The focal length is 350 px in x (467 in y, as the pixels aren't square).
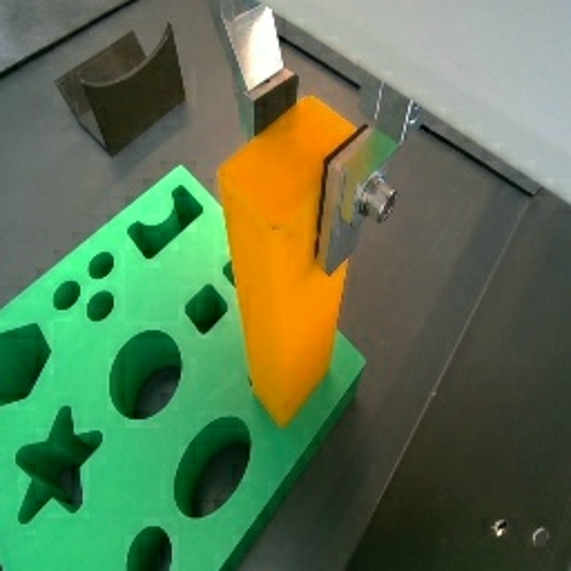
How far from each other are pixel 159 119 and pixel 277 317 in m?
0.390

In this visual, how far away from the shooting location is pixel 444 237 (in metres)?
0.364

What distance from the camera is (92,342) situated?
26.5 centimetres

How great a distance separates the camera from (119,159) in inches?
16.77

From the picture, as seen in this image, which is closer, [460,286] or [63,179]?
[460,286]

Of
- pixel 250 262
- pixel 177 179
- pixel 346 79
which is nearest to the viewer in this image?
pixel 250 262

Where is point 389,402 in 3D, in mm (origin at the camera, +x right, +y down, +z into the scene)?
(92, 72, 292)

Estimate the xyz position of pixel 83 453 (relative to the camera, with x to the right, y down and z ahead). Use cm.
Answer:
(-15.2, 9.7, 27.0)

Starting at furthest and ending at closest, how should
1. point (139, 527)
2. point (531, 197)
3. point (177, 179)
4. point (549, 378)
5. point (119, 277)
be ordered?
1. point (531, 197)
2. point (177, 179)
3. point (119, 277)
4. point (139, 527)
5. point (549, 378)

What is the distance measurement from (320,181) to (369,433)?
0.207 meters

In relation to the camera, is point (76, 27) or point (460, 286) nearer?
point (460, 286)

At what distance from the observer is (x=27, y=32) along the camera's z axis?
519 mm

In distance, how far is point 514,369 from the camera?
21.1cm

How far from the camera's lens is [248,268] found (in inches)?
5.51

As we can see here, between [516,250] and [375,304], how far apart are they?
0.140 metres

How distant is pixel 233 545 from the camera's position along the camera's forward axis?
0.678ft

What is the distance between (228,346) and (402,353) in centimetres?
15.6

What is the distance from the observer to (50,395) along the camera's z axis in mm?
247

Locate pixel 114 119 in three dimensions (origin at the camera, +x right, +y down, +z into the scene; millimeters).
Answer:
(-194, -150, 410)

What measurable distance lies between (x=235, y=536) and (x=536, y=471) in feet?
0.520

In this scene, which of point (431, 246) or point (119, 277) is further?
point (431, 246)

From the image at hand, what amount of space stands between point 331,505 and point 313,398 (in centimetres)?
6.8

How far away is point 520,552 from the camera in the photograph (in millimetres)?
133
